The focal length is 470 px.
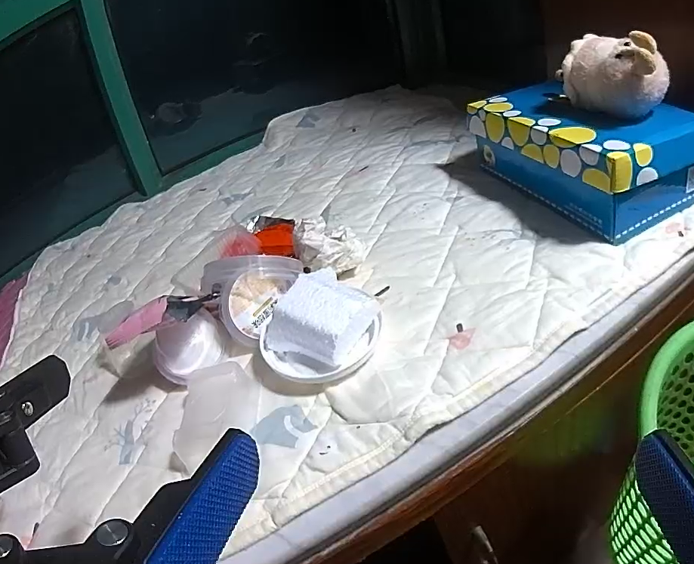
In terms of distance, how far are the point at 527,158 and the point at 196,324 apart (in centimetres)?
33.7

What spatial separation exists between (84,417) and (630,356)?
50.0 centimetres

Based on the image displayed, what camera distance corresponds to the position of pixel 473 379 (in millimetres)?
291

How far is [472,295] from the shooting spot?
1.165ft

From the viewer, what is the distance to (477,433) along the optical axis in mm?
270

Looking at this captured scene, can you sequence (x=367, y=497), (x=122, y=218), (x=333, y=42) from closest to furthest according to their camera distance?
(x=367, y=497) < (x=122, y=218) < (x=333, y=42)

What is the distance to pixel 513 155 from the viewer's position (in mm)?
438

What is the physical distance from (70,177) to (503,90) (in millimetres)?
828

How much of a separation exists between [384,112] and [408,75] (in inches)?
8.98

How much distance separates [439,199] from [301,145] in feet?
1.191

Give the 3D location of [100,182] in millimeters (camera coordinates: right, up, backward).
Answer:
(-484, 190, -797)

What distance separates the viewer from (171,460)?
1.018 feet

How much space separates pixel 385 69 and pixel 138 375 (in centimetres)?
80.0

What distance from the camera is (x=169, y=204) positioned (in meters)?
0.730

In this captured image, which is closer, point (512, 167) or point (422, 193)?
point (512, 167)

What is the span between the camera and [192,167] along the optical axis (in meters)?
0.844

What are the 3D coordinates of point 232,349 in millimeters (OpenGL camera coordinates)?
(-100, -56, -390)

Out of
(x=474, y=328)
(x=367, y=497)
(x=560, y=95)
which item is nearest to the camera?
(x=367, y=497)

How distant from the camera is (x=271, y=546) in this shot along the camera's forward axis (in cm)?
24.3

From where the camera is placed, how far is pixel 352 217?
51.2 cm

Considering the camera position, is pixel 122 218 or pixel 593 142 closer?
pixel 593 142

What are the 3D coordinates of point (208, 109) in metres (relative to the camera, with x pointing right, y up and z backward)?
(-0.278, 0.324, -0.825)

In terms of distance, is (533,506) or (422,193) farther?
(422,193)
